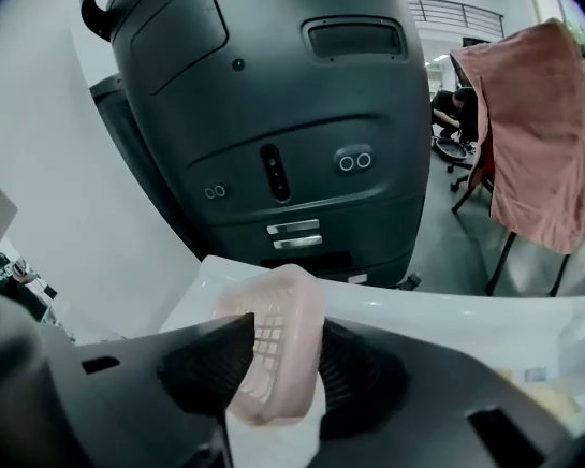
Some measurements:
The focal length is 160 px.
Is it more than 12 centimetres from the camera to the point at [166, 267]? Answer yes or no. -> yes
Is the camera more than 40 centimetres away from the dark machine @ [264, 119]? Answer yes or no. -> no
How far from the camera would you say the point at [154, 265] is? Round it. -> 27 centimetres
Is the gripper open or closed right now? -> Closed around an object
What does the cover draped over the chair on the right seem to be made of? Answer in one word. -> Fabric
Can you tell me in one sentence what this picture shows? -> A gripper with black ribbed fingers holds a pale pink slotted basket-like dish over a white table, with a large dark machine-like object behind it and a cloth-draped chair to the right.
